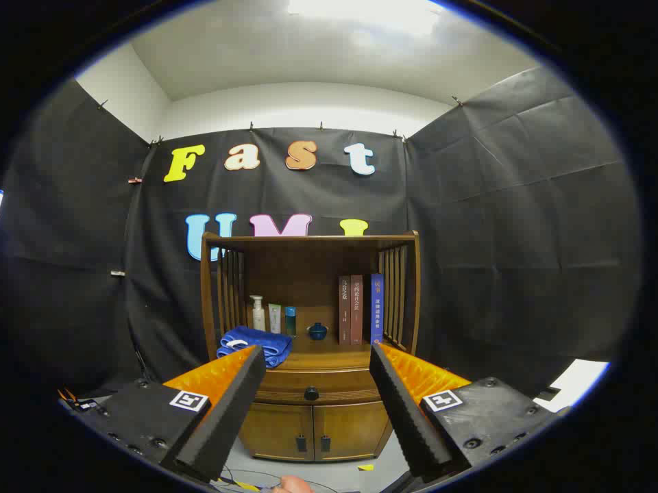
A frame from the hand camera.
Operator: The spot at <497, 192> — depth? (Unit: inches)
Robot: Estimated at 30.1 in.
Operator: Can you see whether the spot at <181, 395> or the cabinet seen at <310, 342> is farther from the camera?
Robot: The cabinet seen at <310, 342> is further away.
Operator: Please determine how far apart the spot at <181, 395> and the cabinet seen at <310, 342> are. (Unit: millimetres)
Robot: Best guess: 723 mm.
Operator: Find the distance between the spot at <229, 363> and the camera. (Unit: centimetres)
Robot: It's roughly 10.8 cm from the lens.
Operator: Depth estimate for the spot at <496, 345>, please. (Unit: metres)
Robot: Roughly 0.662 m from the viewpoint.
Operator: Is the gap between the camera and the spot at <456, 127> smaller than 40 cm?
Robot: no
